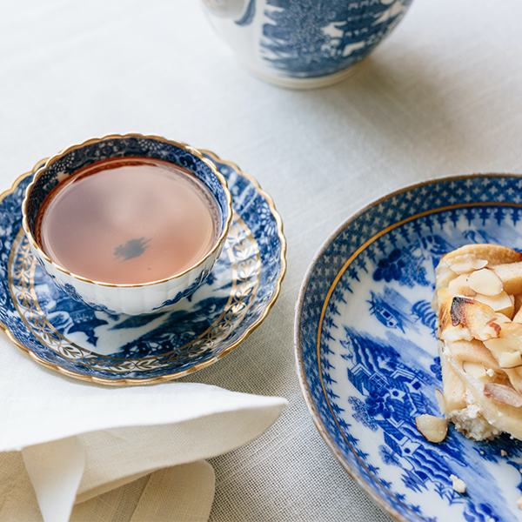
Which is closer to the camera if you compare the teacup @ <128, 221> and the spot at <307, 66>?
(a) the teacup @ <128, 221> (b) the spot at <307, 66>
=> (a) the teacup @ <128, 221>
How far away from the viewer does the blue and white teacup @ <140, 291> sit?
(a) 57.5 centimeters (b) 16.3 centimeters (c) 30.6 centimeters (d) 8.7 centimeters
=> (c) 30.6 centimeters
What's the camera's distance to the spot at <201, 217>?
(a) 51.4 centimeters (b) 110.2 centimeters (c) 35.1 centimeters (d) 75.2 centimeters
=> (c) 35.1 centimeters
